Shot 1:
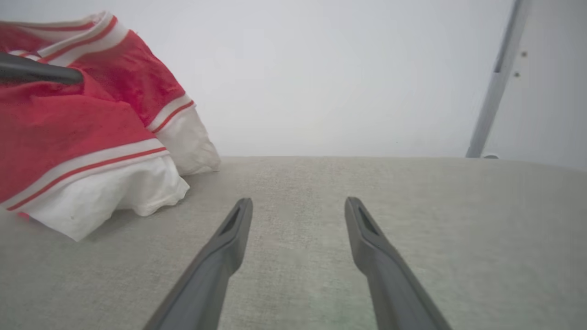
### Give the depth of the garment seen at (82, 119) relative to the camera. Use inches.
7.1 inches

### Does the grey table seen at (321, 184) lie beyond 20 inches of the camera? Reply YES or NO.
NO

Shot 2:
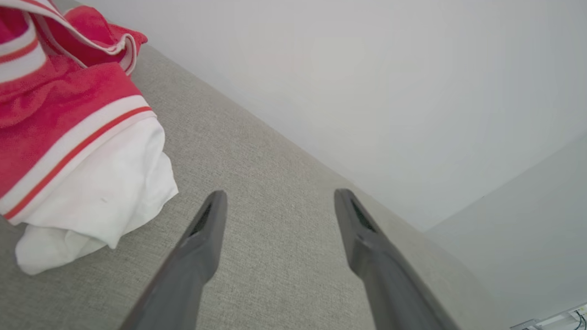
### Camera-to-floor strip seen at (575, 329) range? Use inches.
46.6 inches

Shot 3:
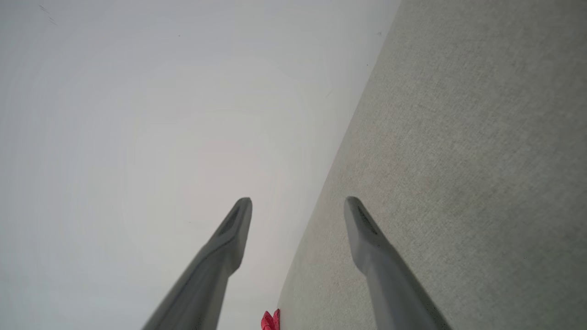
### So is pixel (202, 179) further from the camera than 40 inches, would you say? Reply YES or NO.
NO

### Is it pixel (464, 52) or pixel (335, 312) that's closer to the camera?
pixel (464, 52)

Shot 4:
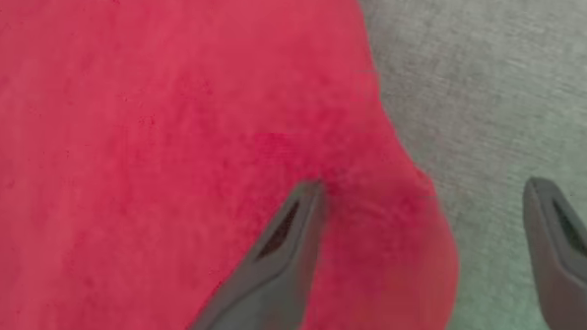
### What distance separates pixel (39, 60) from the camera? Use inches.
7.4 inches

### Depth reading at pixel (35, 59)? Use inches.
7.4 inches

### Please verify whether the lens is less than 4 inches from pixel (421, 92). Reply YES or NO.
NO

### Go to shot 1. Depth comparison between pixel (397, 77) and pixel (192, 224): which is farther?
pixel (397, 77)

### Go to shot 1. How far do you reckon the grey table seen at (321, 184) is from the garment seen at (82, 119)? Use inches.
9.6 inches

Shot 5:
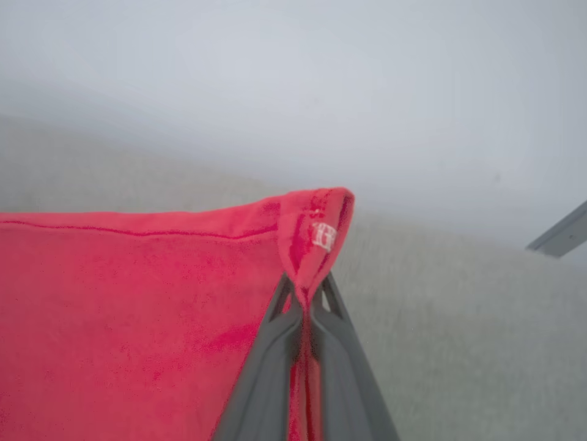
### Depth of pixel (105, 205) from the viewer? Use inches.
11.4 inches

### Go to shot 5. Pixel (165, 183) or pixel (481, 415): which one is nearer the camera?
pixel (481, 415)

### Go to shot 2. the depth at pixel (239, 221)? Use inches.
10.0 inches

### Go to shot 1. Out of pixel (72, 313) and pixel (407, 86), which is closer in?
pixel (72, 313)

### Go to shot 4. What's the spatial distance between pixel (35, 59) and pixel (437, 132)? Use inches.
5.6 inches

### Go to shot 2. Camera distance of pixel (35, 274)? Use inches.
5.7 inches

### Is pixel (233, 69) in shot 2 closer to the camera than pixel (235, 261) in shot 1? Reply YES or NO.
NO

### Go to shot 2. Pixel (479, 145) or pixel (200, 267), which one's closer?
pixel (200, 267)

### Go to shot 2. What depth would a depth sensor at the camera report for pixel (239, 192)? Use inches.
11.0 inches

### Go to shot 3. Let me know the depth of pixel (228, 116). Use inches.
22.6 inches

